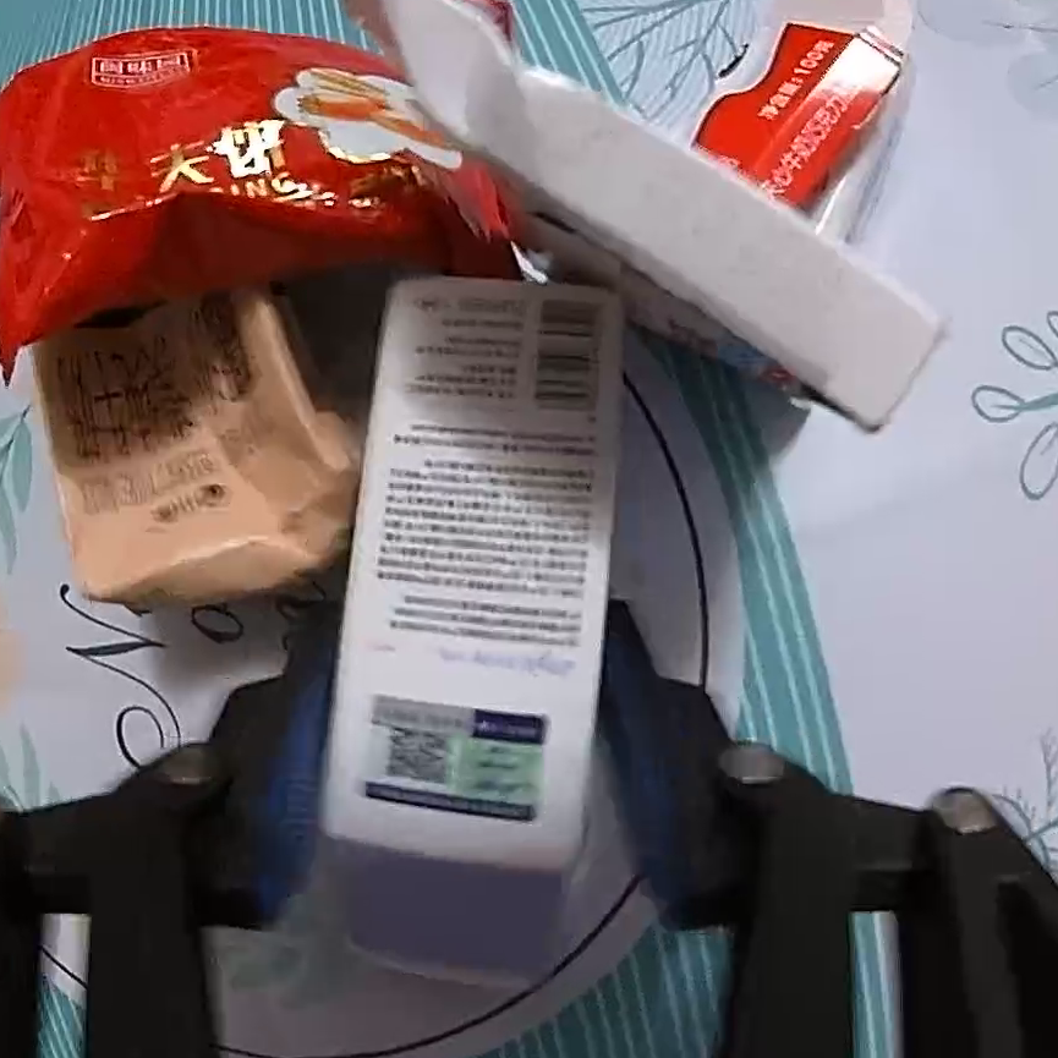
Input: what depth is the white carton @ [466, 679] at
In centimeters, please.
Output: 9.5
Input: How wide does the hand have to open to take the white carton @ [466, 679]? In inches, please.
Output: 1.4
